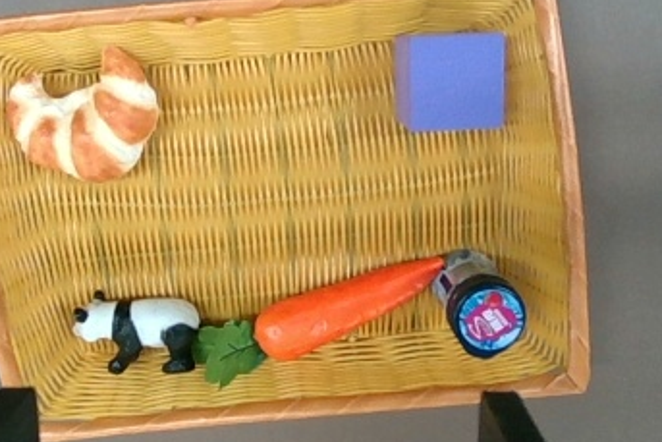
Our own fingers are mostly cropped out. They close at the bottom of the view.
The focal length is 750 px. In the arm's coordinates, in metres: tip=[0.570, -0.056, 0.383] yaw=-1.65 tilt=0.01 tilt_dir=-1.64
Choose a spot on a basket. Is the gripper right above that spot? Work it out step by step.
Basket: at (280, 182)
Spot straight below the gripper: (286, 192)
Error right in the picture ≈ -0.004 m
Error up in the picture ≈ 0.008 m
Picture right, in the arm's axes = (cos(yaw), sin(yaw)) = (cos(-1.65), sin(-1.65)) = (-0.079, -0.997)
Picture up, in the arm's axes = (-sin(yaw), cos(yaw)) = (0.997, -0.079)
Move = error right × picture right + error up × picture up = -0.004 × (-0.079, -0.997) + 0.008 × (0.997, -0.079) = (0.008, 0.003) m
New position = tip + move = (0.570, -0.056) + (0.008, 0.003) = (0.578, -0.053) m
Length of the move = √(0.008² + 0.003²) = 0.009 m
Lined up (within 0.02 m)? 0.009 < 0.02, so yes
